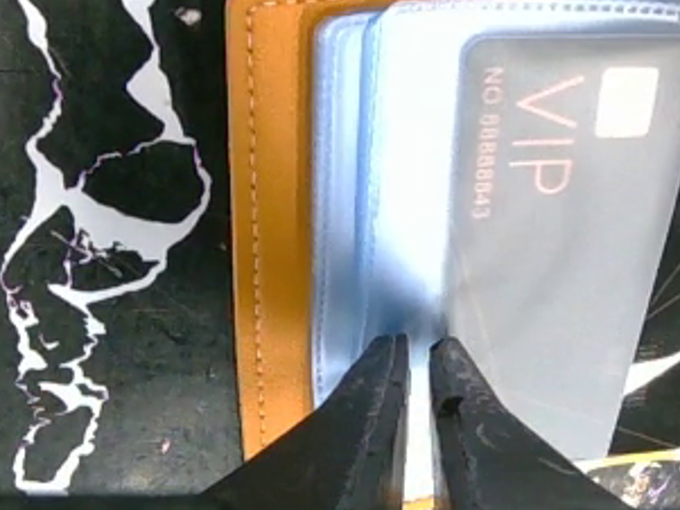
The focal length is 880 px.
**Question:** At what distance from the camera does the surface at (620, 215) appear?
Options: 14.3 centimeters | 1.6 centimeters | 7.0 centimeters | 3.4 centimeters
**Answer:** 14.3 centimeters

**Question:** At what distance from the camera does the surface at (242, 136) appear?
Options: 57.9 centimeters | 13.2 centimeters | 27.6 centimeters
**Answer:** 13.2 centimeters

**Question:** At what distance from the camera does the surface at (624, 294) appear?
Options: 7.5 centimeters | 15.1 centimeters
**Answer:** 15.1 centimeters

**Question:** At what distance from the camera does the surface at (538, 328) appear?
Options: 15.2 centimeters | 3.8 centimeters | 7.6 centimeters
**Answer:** 15.2 centimeters

